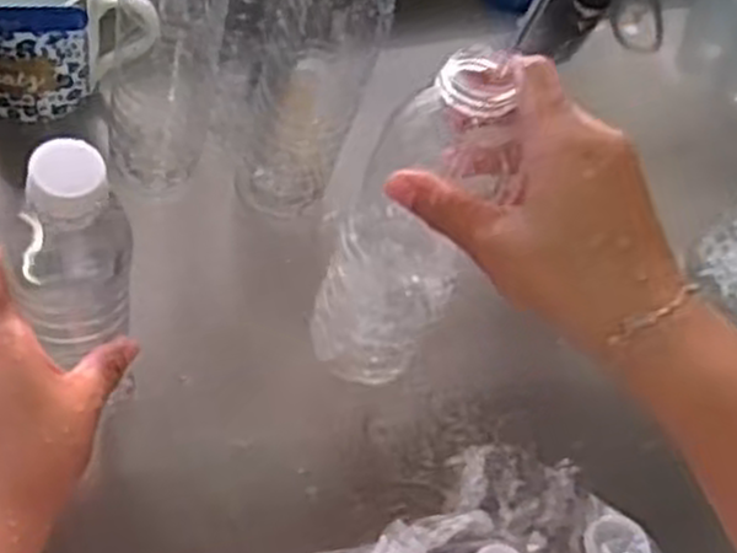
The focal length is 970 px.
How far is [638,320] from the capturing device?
1.336ft

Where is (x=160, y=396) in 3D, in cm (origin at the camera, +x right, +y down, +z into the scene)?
(-12.4, 7.0, 55.9)

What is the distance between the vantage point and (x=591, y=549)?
1.892 ft

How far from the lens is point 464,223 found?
42.3 cm

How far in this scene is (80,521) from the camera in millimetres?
507

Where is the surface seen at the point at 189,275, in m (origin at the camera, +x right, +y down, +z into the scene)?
(-0.128, 0.000, 0.673)

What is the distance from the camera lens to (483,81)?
0.434m

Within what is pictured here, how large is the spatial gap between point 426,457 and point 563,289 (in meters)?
0.201

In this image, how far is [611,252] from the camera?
411mm

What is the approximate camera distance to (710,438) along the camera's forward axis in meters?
0.400

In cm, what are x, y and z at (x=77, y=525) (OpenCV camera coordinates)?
(-15.8, 13.5, 50.6)

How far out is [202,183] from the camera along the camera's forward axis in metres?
0.656

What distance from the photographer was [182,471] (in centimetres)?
53.9
